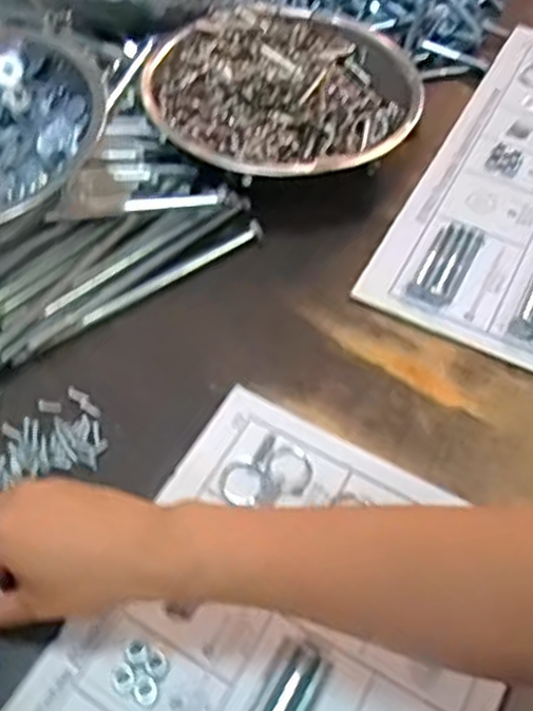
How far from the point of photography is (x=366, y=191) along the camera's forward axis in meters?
0.689

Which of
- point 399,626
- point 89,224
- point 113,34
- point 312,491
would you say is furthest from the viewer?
point 113,34

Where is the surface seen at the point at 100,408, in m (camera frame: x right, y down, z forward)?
(-0.114, 0.036, 0.569)

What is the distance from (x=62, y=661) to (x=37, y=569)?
7.2cm

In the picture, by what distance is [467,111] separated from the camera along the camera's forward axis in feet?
2.421

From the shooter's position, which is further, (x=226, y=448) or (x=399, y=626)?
(x=226, y=448)

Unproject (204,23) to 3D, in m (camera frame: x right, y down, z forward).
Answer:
(-0.055, -0.297, 0.714)

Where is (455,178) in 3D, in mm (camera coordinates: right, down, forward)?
(161, -151, 703)

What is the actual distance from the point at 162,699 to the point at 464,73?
1.956 feet

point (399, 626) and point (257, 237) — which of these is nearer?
point (399, 626)

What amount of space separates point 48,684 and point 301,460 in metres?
0.199

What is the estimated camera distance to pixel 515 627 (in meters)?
0.388

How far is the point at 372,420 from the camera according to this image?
57.1cm

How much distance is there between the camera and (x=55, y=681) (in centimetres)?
47.3

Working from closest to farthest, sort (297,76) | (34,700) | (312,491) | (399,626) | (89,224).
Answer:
1. (399,626)
2. (34,700)
3. (312,491)
4. (89,224)
5. (297,76)

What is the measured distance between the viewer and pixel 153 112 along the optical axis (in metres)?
0.658

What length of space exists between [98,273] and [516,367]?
1.019 feet

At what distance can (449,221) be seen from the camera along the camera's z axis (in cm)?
66.6

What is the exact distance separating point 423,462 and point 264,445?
0.105 metres

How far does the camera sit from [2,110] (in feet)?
1.903

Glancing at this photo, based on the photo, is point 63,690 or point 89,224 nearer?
point 63,690

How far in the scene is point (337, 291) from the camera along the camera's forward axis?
25.02 inches

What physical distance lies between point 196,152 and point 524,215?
271 mm
